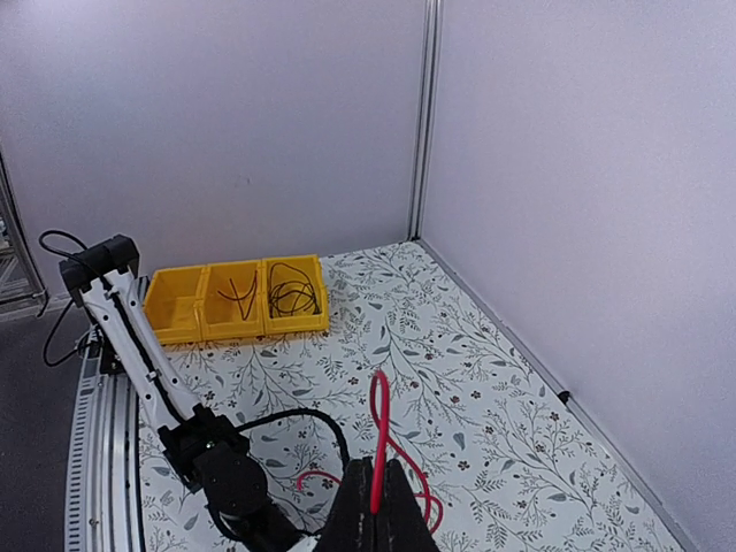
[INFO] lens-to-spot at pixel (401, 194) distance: 103.8 cm.
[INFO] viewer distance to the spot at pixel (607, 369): 55.1 cm.
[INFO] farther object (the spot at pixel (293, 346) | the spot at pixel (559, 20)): The spot at pixel (293, 346).
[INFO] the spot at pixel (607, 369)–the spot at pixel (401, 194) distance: 68.3 cm.
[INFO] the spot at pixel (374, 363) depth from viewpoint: 69.3 cm.
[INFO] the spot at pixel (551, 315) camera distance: 66.9 cm.
